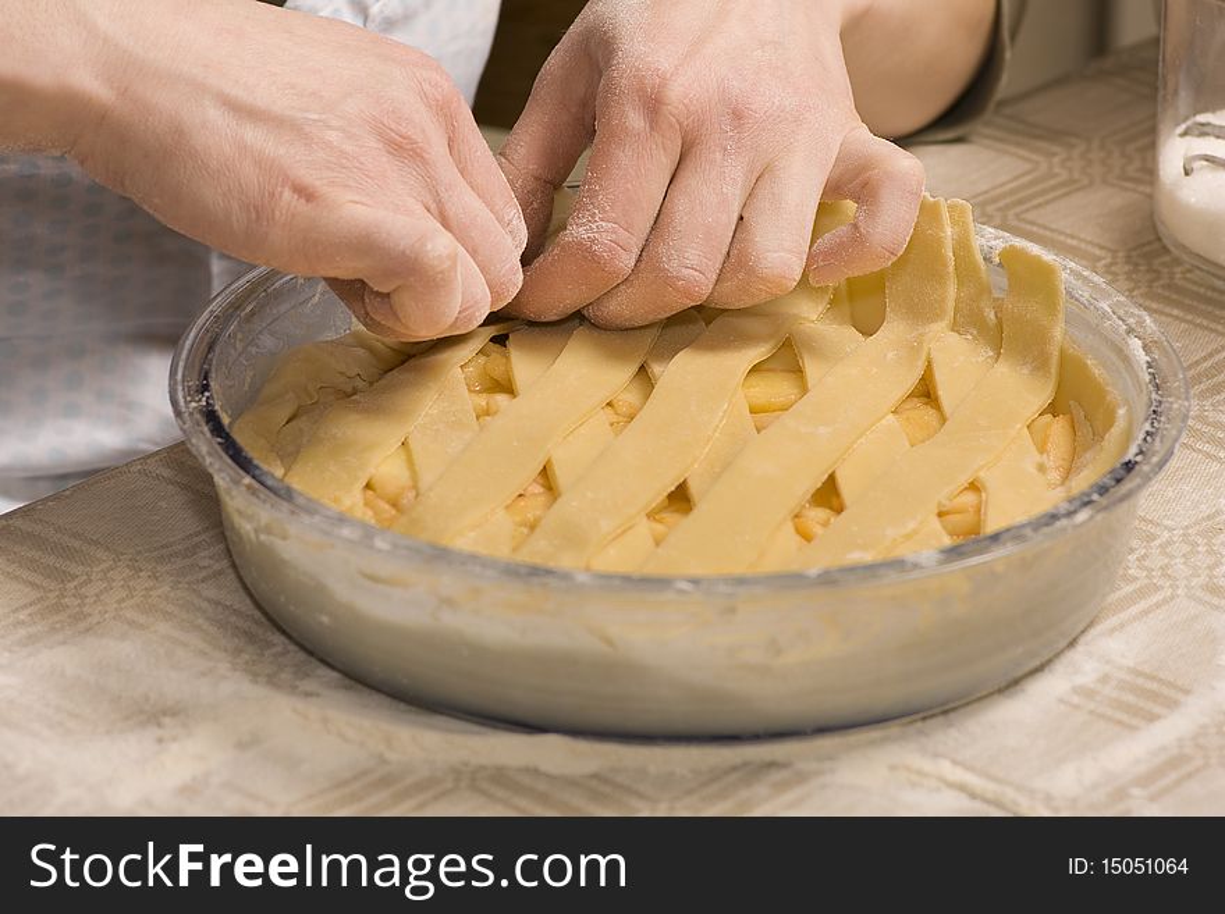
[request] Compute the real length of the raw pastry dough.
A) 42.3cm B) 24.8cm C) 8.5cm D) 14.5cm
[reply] B) 24.8cm
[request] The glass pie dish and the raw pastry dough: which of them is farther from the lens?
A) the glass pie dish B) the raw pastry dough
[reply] B) the raw pastry dough
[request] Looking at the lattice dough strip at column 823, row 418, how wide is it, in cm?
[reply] 1.9cm
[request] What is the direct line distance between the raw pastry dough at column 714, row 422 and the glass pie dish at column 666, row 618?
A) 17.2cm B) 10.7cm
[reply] B) 10.7cm
